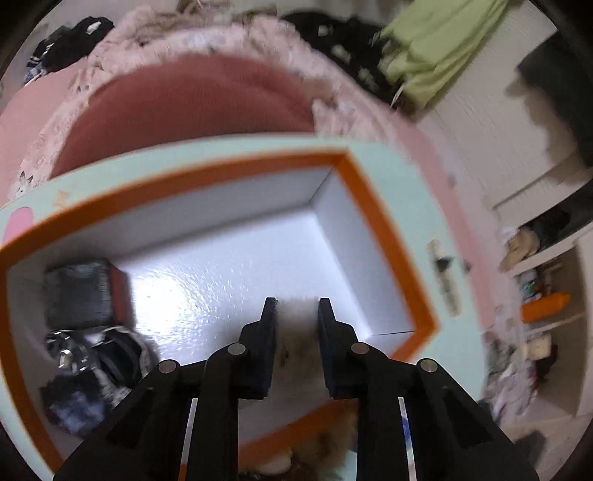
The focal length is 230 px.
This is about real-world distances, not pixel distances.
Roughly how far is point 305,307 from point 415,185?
0.736ft

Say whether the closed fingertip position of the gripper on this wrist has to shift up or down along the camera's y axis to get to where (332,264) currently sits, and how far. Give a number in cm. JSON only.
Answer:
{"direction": "up", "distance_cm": 2.4}

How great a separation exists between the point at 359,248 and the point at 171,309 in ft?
0.405

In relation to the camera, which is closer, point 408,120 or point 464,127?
point 464,127

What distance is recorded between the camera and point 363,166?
23.3 centimetres

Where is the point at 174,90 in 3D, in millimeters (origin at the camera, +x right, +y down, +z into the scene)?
(-123, -161, 164)

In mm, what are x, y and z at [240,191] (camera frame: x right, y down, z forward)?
(-30, -33, 123)

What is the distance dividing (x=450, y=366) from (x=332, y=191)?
22.2cm

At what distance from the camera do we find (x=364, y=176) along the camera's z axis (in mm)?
125

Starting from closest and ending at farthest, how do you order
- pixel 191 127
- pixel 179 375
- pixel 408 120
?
pixel 179 375 < pixel 191 127 < pixel 408 120

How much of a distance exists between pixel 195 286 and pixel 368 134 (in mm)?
555

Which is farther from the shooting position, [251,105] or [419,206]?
[419,206]

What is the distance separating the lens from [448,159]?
71.7cm

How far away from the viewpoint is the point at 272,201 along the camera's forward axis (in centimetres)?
14.7

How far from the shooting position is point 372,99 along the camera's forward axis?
0.745 meters

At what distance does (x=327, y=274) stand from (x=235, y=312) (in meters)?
0.070

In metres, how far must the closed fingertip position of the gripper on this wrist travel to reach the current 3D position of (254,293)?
0.028

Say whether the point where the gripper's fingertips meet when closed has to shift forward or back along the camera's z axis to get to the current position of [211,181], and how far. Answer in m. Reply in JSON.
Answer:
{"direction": "back", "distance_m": 0.026}

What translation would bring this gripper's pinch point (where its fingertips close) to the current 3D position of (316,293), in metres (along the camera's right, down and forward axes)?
(0.015, -0.004, 0.023)

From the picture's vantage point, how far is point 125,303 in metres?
0.107

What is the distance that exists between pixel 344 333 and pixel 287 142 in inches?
7.41

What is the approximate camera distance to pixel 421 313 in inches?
4.25

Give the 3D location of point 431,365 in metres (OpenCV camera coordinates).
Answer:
(0.046, 0.039, 0.060)

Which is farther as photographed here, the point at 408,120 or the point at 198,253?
the point at 408,120

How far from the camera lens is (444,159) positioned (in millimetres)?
733

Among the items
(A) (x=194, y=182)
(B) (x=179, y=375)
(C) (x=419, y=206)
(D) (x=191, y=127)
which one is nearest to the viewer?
(B) (x=179, y=375)

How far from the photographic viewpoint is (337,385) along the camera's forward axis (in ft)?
0.205
